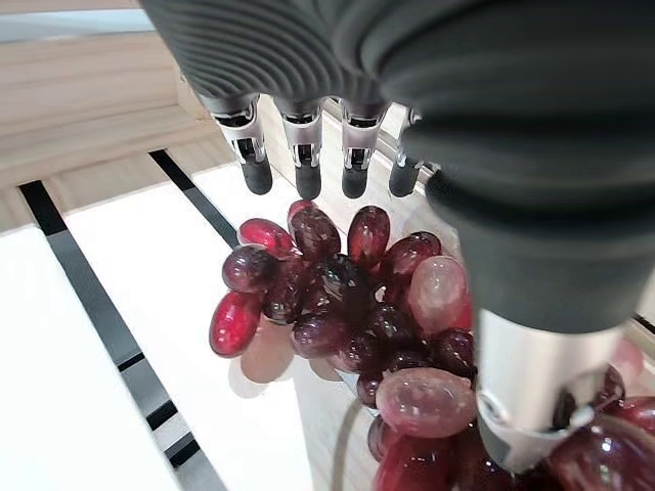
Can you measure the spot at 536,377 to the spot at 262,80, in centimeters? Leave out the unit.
9.1

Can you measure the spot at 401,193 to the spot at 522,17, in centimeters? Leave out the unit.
12.7

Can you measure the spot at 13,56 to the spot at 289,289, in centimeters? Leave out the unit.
18.7

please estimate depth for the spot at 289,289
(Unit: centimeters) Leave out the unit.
13.6

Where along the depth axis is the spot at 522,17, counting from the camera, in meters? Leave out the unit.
0.038

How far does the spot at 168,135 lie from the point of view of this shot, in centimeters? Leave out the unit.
22.4

